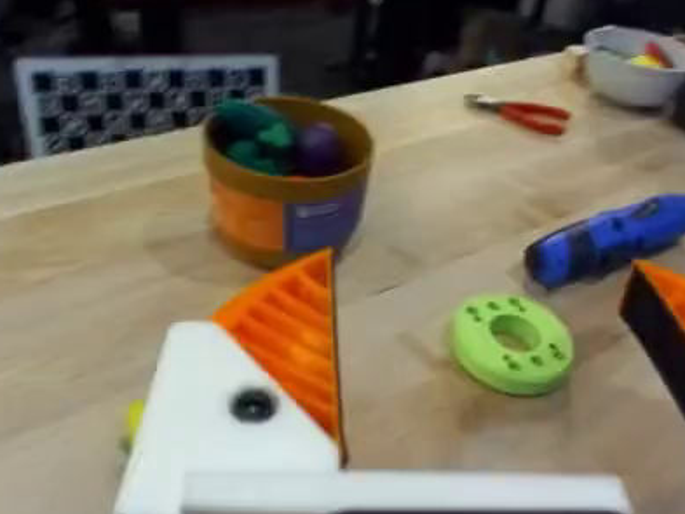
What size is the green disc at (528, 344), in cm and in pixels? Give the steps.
Actual size: about 8.7 cm
Opposite edges: (454, 344), (570, 344)
Size in the image = 570 - 454 = 116 px
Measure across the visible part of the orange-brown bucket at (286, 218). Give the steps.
Actual size: about 12.1 cm
Opposite edges: (211, 182), (366, 182)
Size in the image = 366 - 211 = 155 px
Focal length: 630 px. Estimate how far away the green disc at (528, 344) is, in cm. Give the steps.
Distance from the camera = focal length * actual size / size in the image = 630 * 8.7 / 116 = 47.2 cm
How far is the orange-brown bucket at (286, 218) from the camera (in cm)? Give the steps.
Distance from the camera = focal length * actual size / size in the image = 630 * 12.1 / 155 = 49.2 cm
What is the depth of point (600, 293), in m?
0.549
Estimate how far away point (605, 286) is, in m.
0.558
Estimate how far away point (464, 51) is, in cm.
252.8
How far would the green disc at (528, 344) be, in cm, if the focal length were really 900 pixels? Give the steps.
Distance from the camera = focal length * actual size / size in the image = 900 * 8.7 / 116 = 67.5 cm
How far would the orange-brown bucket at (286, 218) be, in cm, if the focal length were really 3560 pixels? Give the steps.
Distance from the camera = focal length * actual size / size in the image = 3560 * 12.1 / 155 = 277.9 cm
